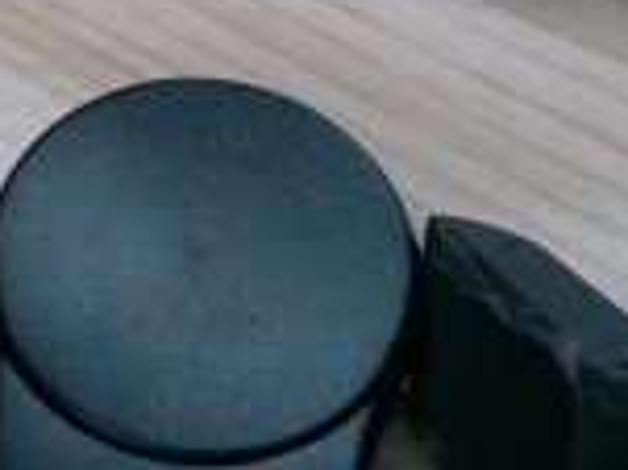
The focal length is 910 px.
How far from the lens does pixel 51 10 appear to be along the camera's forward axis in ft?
0.44

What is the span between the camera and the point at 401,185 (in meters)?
0.13

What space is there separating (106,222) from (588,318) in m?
0.04

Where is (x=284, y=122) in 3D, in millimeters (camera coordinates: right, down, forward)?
(-3, -12, 97)

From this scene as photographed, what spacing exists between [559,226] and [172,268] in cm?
6.2

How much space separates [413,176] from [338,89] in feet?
0.06

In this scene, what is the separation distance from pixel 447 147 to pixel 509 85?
0.052ft

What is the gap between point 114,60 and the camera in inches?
5.20

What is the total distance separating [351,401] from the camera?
8.5cm

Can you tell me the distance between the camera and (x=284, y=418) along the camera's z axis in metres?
0.08

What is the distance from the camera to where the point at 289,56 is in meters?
0.14

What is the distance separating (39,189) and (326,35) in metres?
0.07

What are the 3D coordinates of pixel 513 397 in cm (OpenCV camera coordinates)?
(1.6, 1.4, 8.0)

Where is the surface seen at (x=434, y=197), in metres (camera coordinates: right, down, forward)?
(0.016, -0.005, 0.129)

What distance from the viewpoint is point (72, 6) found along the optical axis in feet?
0.45

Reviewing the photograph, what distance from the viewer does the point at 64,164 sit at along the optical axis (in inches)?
3.57

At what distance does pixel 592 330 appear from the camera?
0.08m
